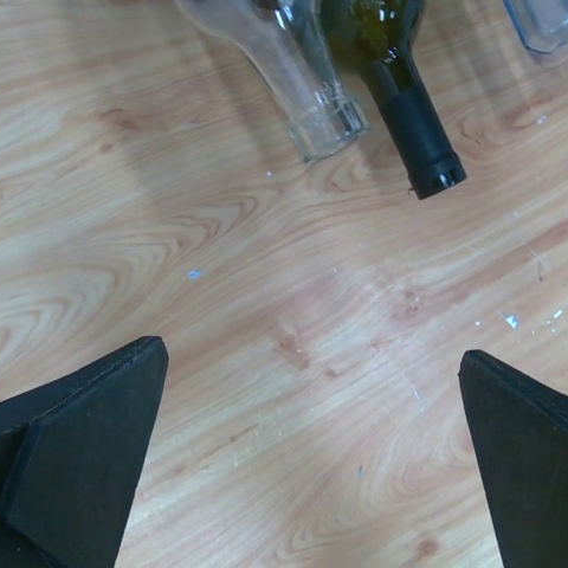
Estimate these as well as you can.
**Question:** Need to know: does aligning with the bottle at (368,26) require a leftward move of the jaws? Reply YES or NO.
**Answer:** NO.

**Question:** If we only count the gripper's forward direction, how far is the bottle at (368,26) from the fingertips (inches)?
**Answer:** About 7.5 in along the axis.

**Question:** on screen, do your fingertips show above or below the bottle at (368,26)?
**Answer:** The fingertips appear below the bottle at (368,26) in the photo.

